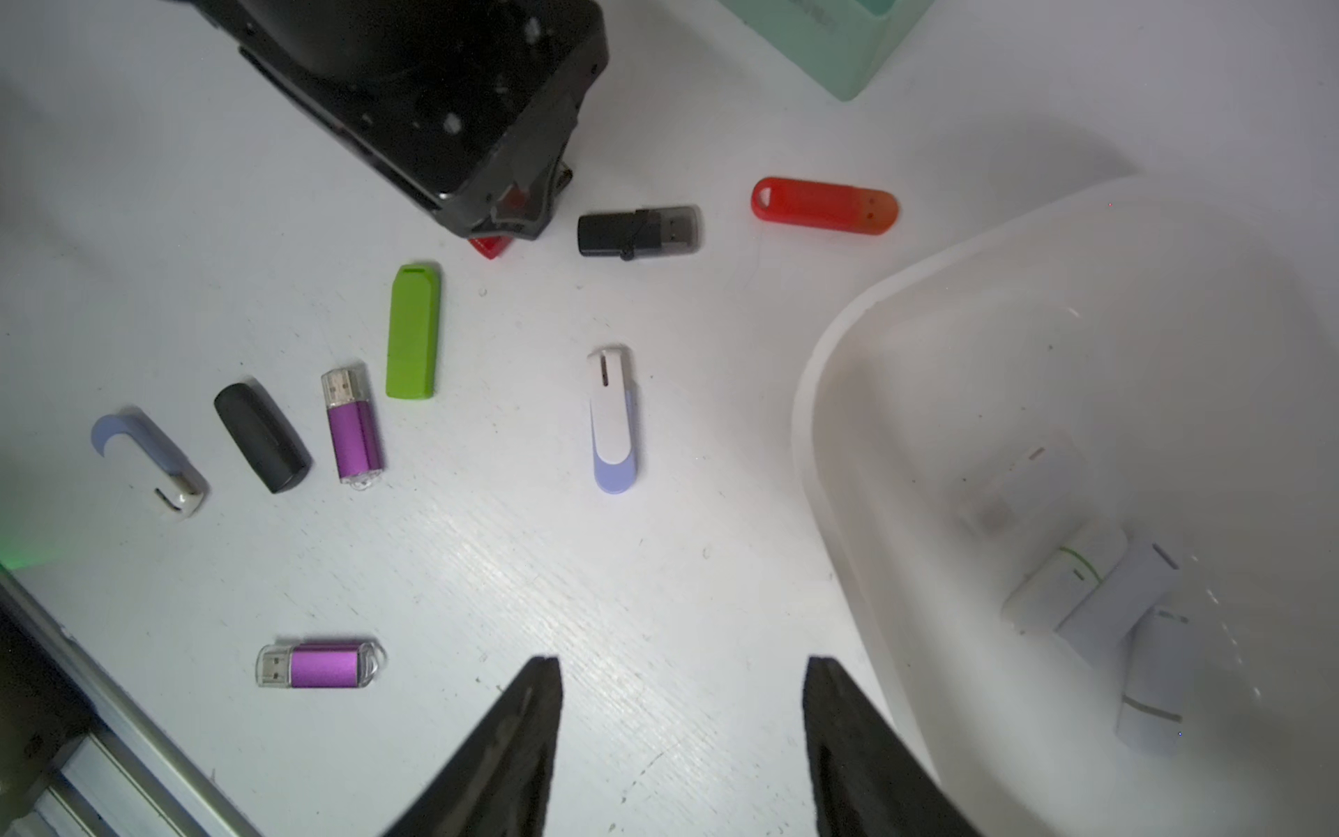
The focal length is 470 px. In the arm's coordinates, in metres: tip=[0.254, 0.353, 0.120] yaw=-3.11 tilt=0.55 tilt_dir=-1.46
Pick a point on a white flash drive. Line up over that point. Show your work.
White flash drive: pixel (611, 399)
Going straight down, the gripper lands at: (685, 563)
Gap right in the picture ≈ -0.033 m
Gap up in the picture ≈ 0.067 m
Picture right, in the arm's axes = (cos(yaw), sin(yaw)) = (cos(-3.11), sin(-3.11)) = (-1.000, -0.032)
Picture up, in the arm's axes = (-sin(yaw), cos(yaw)) = (0.032, -1.000)
Move = gap right * picture right + gap up * picture up = -0.033 * (-1.000, -0.032) + 0.067 * (0.032, -1.000) = (0.035, -0.066) m
Target = tip + move = (0.254, 0.353) + (0.035, -0.066) = (0.289, 0.287) m
Length of the move = sqrt(0.035^2 + (-0.066)^2) = 0.075 m
Lined up to begin with (within 0.02 m)? 0.075 >= 0.02, so no
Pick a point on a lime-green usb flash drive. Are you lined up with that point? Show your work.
Lime-green usb flash drive: pixel (415, 291)
Going straight down, the gripper lands at: (685, 563)
Gap right in the picture ≈ -0.123 m
Gap up in the picture ≈ 0.112 m
Picture right, in the arm's axes = (cos(yaw), sin(yaw)) = (cos(-3.11), sin(-3.11)) = (-1.000, -0.032)
Picture up, in the arm's axes = (-sin(yaw), cos(yaw)) = (0.032, -1.000)
Move = gap right * picture right + gap up * picture up = -0.123 * (-1.000, -0.032) + 0.112 * (0.032, -1.000) = (0.127, -0.108) m
Target = tip + move = (0.254, 0.353) + (0.127, -0.108) = (0.381, 0.245) m
Length of the move = sqrt(0.127^2 + (-0.108)^2) = 0.167 m
Lined up (within 0.02 m)? 0.167 >= 0.02, so no
